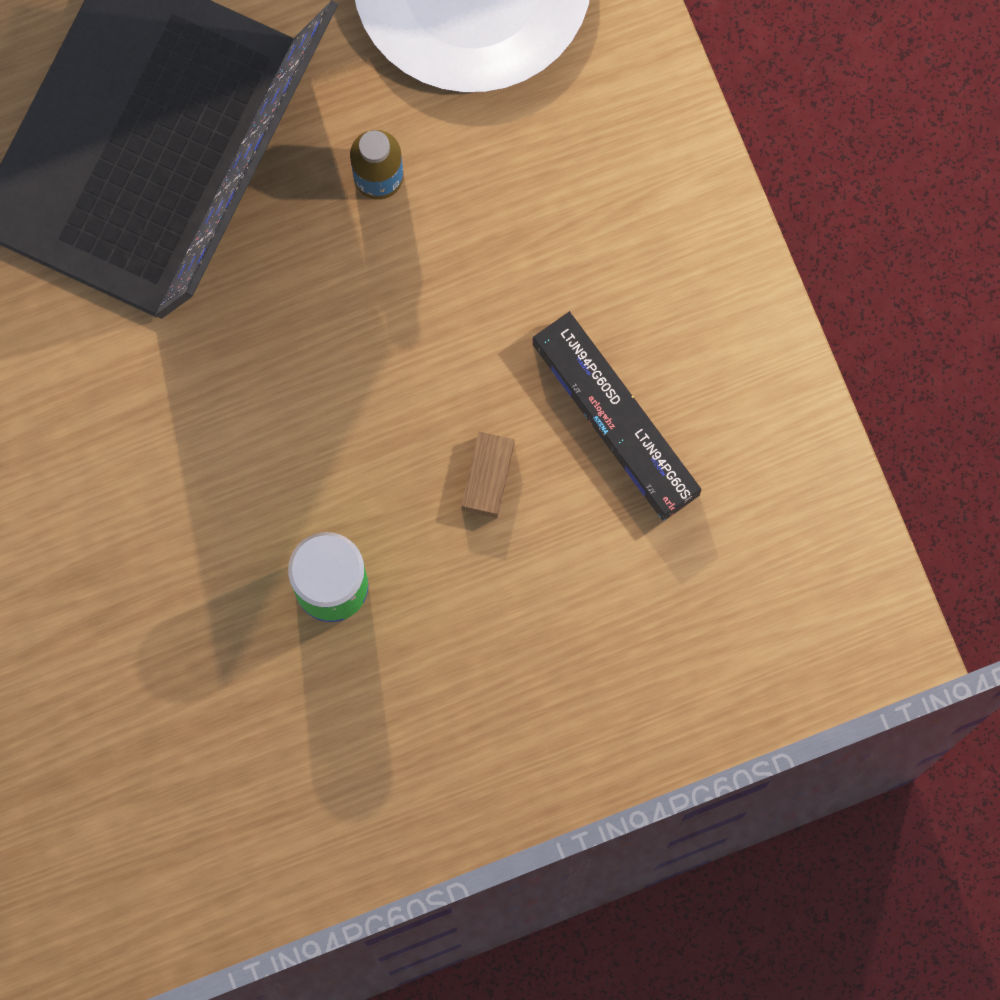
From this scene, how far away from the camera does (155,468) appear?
3518 mm

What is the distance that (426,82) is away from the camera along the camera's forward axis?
356.6 centimetres

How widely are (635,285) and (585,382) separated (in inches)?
5.02

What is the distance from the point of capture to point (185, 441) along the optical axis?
3523 mm

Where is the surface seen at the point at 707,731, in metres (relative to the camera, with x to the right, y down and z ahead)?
(0.207, 0.231, 3.469)

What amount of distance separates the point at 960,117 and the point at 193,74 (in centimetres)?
115.6

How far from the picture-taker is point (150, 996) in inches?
134.82

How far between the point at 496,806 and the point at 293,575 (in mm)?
311

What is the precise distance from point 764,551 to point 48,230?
2.616 ft

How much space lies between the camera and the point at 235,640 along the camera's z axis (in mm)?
3487

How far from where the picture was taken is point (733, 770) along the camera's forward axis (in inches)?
122.92

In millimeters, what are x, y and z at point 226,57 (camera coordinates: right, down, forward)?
(-281, -455, 3582)

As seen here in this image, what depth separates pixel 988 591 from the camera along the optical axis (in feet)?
13.82

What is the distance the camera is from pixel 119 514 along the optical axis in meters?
3.51
